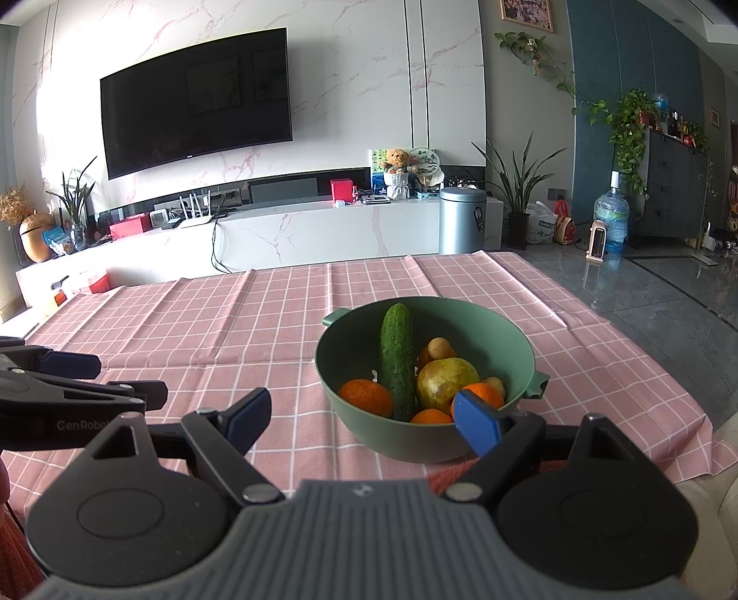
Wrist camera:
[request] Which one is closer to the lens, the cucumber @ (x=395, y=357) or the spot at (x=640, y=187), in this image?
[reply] cucumber @ (x=395, y=357)
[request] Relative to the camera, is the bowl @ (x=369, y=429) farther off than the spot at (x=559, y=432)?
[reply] yep
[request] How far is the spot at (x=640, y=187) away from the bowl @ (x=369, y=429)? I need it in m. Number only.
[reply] 2.819
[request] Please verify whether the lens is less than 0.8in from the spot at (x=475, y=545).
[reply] nope
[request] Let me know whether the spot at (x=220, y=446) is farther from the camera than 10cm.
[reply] nope
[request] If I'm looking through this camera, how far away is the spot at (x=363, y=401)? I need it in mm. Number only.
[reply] 268
